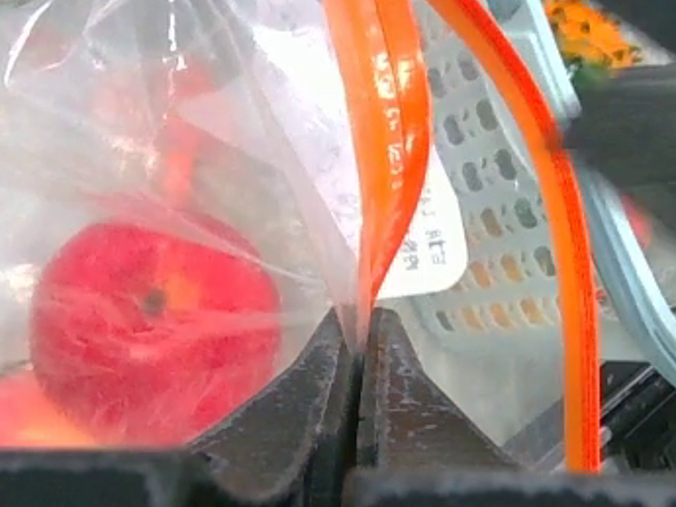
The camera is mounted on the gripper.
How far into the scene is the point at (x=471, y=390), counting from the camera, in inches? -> 17.2 in
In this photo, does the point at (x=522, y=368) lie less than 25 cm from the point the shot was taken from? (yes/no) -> No
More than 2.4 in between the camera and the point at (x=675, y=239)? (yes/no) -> Yes
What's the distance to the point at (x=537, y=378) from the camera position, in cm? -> 46.7 cm
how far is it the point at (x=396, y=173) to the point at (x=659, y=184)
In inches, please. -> 1.4 in
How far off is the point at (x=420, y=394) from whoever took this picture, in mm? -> 101 mm
